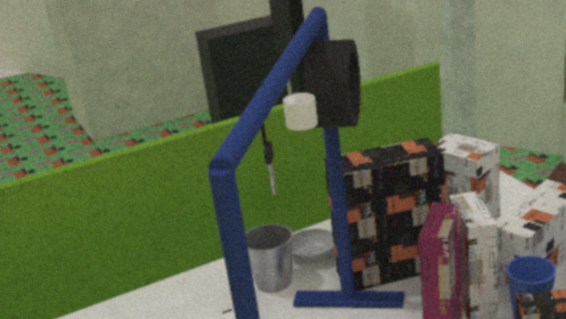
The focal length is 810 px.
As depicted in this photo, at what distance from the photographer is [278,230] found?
124.7 centimetres

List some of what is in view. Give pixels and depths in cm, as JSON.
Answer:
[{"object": "box", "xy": [388, 208], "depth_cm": 115.2}, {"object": "cap", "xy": [300, 112], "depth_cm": 82.8}]

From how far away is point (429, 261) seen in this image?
989mm

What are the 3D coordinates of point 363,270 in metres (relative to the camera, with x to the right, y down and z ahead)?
(0.117, 0.163, 1.186)

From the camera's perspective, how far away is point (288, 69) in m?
0.81

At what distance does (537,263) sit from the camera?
1076 millimetres

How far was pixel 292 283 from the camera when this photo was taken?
4.073 feet

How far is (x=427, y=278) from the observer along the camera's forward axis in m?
1.00

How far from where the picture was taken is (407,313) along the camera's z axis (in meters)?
1.14

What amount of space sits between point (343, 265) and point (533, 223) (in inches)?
10.84

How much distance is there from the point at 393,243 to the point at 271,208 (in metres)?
0.40

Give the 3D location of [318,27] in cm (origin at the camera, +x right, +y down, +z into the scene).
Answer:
(4.1, -15.2, 94.4)

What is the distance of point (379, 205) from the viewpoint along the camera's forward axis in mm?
1147
